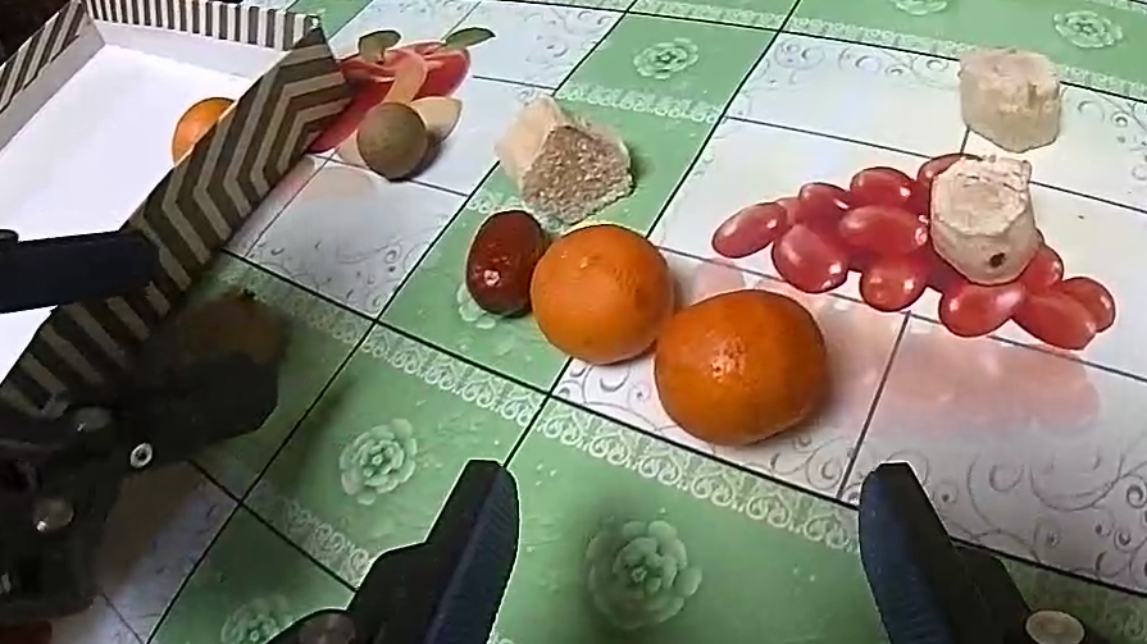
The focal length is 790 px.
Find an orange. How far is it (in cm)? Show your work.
Location: (743, 356)
Edges: (659, 394), (823, 339)
Span in the image = √((823 − 659)² + (394 − 339)²) = 173 px
Actual span ≈ 3.2 cm
Depth = focal length × actual span ÷ span in the image = 790 × 3.2 ÷ 173 = 14.6 cm
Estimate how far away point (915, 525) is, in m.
0.098
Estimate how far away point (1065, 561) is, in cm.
12.8
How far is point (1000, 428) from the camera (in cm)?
14.8
